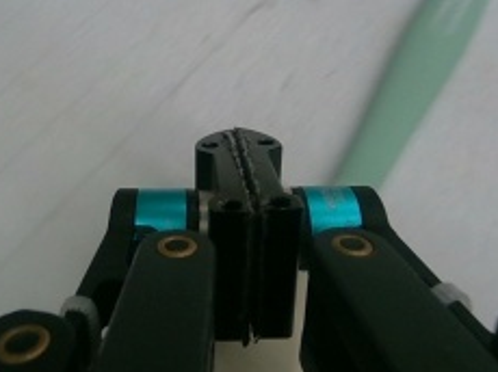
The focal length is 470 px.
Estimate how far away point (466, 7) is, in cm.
15.0
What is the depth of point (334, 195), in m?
0.080
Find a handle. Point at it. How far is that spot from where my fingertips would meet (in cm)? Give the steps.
Where the fingertips would meet: pixel (222, 180), depth ≈ 11.2 cm
Handle: pixel (423, 70), depth ≈ 13.8 cm
Ahead = object depth - fingertip depth = 13.8 - 11.2 = 2.6 cm
Right of the fingertips ≈ 6.1 cm
Down from the fingertips ≈ -3.1 cm
Straight-line distance = √(ahead² + right² + down²) = √(2.6² + 6.1² + (-3.1)²) = 7.3 cm
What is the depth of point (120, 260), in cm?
7.5
